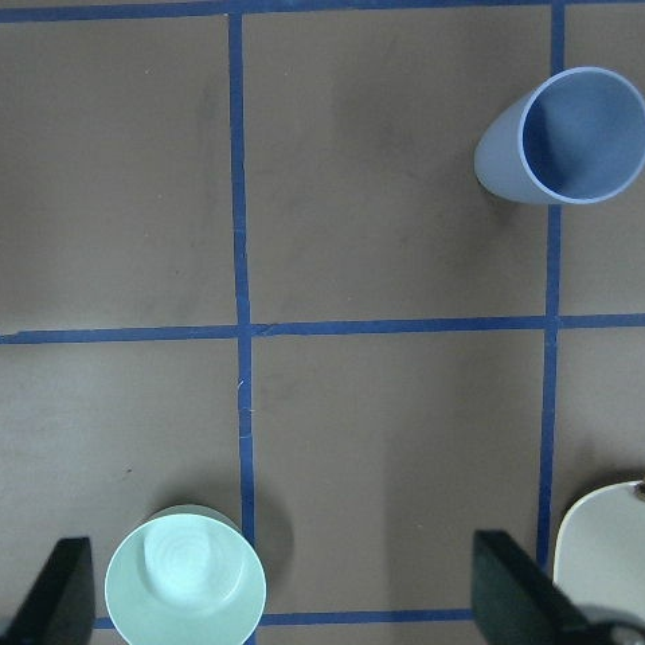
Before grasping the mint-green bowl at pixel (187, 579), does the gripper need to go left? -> Yep.
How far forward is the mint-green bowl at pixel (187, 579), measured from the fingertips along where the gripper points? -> Approx. 32.7 centimetres.
